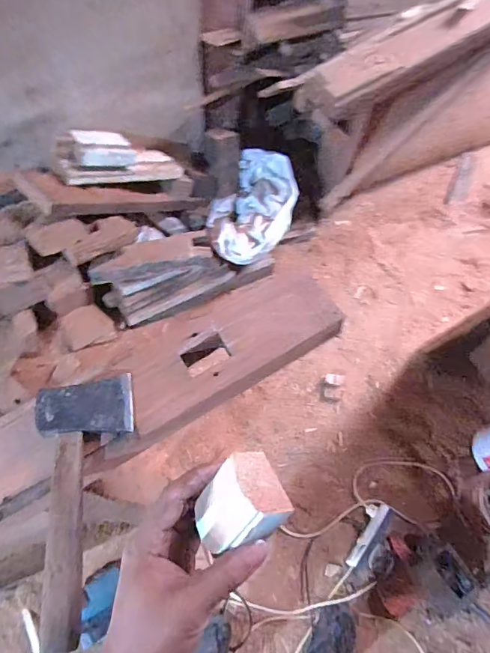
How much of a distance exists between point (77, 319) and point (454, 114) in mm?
1522

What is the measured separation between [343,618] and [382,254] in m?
1.279

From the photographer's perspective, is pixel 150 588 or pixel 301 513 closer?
pixel 150 588

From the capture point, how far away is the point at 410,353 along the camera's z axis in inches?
62.66

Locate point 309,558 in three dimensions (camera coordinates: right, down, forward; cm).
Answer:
(18.1, 64.9, 122.5)

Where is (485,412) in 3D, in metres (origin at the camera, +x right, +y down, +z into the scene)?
(0.751, 0.271, 1.370)

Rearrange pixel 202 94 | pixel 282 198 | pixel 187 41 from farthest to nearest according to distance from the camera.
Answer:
pixel 282 198 > pixel 202 94 > pixel 187 41

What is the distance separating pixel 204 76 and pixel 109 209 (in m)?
0.460

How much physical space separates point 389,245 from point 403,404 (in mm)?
674

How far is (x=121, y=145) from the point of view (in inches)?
46.93

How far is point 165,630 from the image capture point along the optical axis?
29.3 centimetres

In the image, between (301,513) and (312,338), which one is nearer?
(312,338)

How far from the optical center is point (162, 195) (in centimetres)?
135.7

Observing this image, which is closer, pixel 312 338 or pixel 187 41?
pixel 312 338

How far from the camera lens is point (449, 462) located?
1380 millimetres

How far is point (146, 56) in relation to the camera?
1.131 meters

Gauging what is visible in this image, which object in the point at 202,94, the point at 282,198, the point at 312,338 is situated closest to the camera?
the point at 312,338

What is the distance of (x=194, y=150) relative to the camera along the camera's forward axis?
1379 mm

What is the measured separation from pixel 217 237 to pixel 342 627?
1.154m

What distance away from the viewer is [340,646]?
3.744 ft

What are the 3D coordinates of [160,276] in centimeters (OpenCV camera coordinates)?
(-26.3, -15.6, 136.7)

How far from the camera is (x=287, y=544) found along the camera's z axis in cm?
124.7

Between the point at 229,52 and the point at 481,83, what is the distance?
0.975 m
